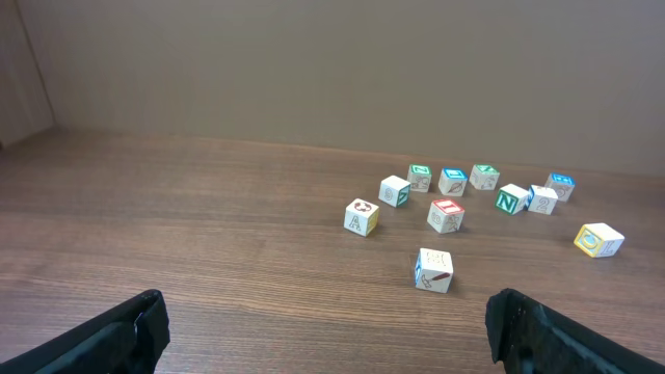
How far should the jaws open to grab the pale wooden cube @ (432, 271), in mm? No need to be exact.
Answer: 36 millimeters.
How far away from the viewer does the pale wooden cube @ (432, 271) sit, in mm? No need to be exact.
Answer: 324 millimeters.
